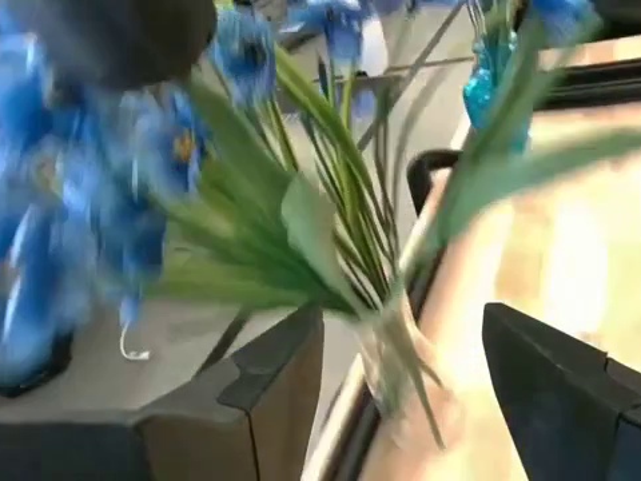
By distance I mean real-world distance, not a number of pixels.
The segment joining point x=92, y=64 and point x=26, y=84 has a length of 1.9cm.
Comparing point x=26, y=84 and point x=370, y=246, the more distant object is point x=370, y=246.
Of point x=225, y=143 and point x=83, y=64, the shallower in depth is point x=83, y=64.
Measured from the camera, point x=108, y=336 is 200.5cm away.
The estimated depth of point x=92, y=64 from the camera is 8.8cm.
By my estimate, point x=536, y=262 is 36.3cm from the camera.
